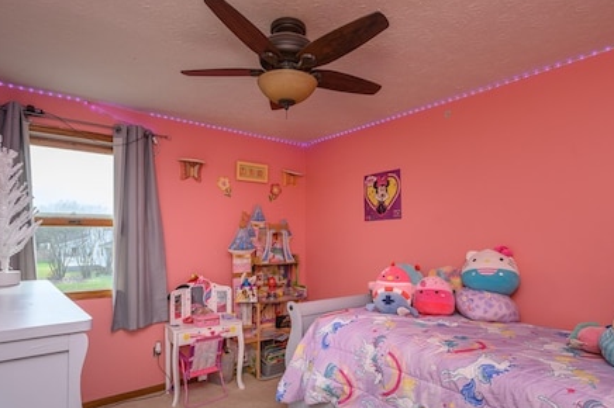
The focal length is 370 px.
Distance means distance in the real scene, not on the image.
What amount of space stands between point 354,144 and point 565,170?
1.79 meters

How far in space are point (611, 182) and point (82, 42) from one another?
3.02 meters

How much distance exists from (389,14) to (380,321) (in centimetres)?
166

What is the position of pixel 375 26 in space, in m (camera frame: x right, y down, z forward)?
(0.26, -0.67, 1.50)

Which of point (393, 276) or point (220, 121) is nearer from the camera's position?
point (393, 276)

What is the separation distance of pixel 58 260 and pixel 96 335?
0.65 m

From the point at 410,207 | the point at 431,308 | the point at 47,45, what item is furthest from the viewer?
the point at 410,207

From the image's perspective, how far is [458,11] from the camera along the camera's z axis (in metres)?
1.85

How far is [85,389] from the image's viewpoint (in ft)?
8.81

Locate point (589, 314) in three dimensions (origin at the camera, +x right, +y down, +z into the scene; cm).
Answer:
(164, 66, 216)

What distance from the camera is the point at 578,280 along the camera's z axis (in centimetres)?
221

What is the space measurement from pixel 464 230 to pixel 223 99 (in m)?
2.06

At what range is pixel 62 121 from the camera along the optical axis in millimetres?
2800

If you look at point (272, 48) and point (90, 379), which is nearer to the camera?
point (272, 48)

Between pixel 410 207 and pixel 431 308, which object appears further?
pixel 410 207

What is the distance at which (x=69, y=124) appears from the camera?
2.84 metres

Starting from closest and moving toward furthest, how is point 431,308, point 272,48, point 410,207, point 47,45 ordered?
point 272,48, point 47,45, point 431,308, point 410,207

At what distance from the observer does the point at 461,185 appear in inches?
111

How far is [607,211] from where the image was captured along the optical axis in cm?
214

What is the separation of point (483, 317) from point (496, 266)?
34cm

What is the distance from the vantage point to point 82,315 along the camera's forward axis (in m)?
0.91

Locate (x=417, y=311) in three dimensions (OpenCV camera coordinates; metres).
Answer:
(0.77, 0.76, 2.53)

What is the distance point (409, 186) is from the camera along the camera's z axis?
3.16 metres
